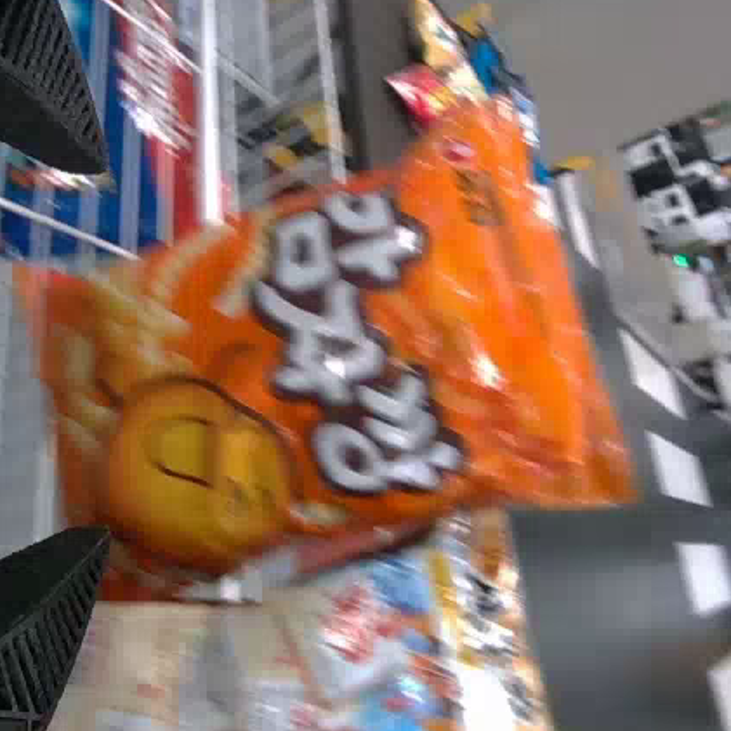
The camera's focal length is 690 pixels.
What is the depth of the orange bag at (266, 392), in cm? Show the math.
Actual size ≈ 21.5 cm
Edge pixels: (57, 460), (571, 295)
Size in the image = √((571 − 57)² + (460 − 295)²) = 540 px
Distance = focal length × actual size ÷ size in the image = 690 × 21.5 ÷ 540 = 27.5 cm
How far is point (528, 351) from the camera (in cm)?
25.0
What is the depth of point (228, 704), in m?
0.209
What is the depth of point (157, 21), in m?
0.437
